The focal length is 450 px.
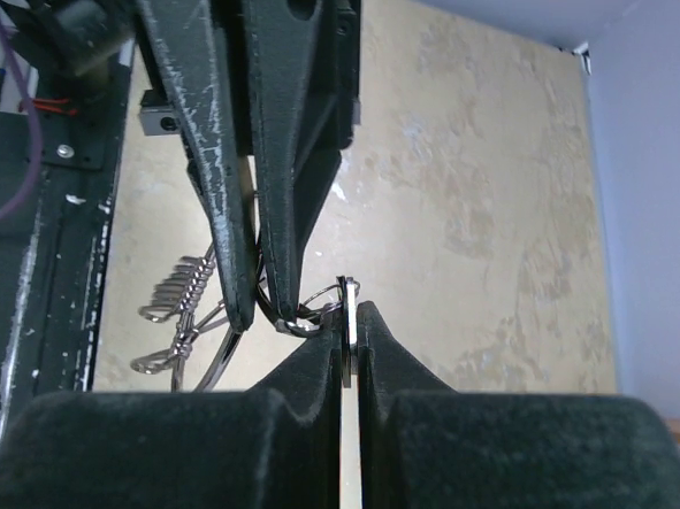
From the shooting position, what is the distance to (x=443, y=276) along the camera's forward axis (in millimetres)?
598

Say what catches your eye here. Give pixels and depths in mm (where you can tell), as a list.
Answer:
- flat silver key (350, 338): 109 mm
- keyring (312, 305)

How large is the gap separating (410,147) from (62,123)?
1.350ft

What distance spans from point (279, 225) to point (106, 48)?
387 millimetres

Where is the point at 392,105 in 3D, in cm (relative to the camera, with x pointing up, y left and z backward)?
(20.8, -7.4, -62.8)

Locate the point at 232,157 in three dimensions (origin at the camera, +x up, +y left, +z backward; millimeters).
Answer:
(24, 26, -112)

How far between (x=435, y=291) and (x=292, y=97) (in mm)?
505

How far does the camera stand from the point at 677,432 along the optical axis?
428 mm

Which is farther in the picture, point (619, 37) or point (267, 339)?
point (619, 37)

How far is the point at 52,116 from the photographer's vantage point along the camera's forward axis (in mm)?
468

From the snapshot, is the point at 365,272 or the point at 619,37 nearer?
the point at 365,272

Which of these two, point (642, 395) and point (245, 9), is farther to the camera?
point (642, 395)

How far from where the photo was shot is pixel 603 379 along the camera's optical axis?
0.657 meters

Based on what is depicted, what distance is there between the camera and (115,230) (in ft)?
1.555

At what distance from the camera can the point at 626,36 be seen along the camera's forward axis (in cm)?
74.8

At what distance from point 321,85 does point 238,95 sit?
35mm

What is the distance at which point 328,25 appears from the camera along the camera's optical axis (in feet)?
0.430

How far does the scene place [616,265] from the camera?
719 mm
